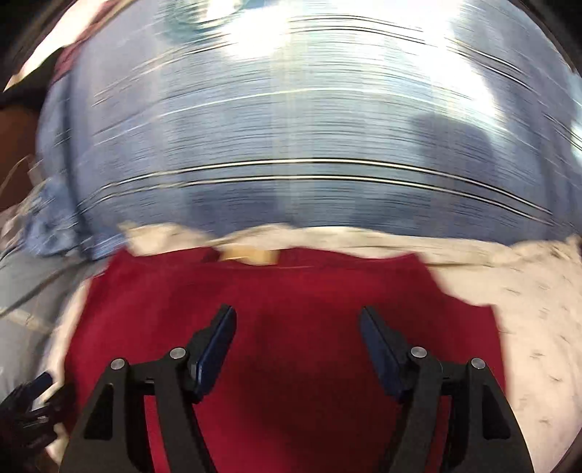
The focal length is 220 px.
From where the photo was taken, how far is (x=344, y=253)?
191 mm

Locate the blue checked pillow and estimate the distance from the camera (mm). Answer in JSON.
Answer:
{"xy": [291, 127], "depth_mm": 146}

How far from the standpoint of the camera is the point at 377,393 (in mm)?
116

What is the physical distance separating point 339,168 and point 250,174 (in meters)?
0.069

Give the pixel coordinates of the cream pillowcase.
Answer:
(527, 291)

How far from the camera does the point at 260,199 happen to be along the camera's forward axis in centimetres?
17.9

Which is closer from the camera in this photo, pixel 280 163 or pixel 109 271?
pixel 280 163

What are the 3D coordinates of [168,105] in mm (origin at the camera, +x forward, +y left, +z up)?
(155, 117, 133)

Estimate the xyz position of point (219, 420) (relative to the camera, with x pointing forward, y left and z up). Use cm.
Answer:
(10.8, 4.8, -11.2)

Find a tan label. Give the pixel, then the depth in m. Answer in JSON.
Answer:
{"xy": [251, 257], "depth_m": 0.197}

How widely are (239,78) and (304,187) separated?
106 millimetres

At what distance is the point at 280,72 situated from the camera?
0.423ft

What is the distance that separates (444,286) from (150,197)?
0.984 ft

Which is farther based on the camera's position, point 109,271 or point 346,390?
point 109,271

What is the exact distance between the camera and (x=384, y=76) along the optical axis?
0.373 feet

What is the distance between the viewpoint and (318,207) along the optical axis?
18.0 cm

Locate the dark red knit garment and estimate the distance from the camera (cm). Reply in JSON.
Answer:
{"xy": [291, 298], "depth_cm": 16.8}

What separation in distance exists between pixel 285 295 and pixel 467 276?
0.555ft

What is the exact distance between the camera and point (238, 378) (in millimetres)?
129

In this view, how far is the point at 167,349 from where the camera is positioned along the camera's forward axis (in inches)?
5.66

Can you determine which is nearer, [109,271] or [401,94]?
[401,94]
